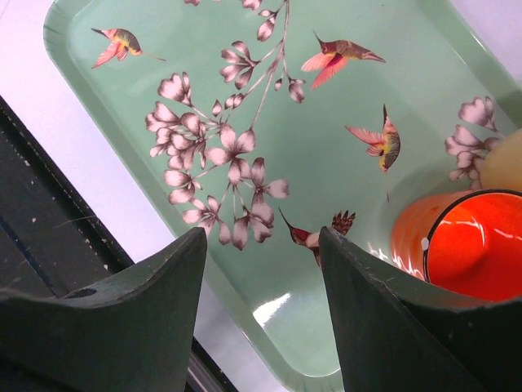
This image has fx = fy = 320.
Left or right: which way does the orange mug at pixel (457, 240) travel to reach the tray at pixel (171, 100) in this shot? Left.
The tray at pixel (171, 100) won't move. To reach it, does the orange mug at pixel (457, 240) go up or down in the image? Up.
Is advancing the gripper 10cm too little to take its fingertips up to the tray at pixel (171, 100)? (yes/no) Yes.
Does the gripper undershoot the orange mug at pixel (457, 240) with its fingertips when it advances 9.4cm in its pointing direction? (yes/no) No.
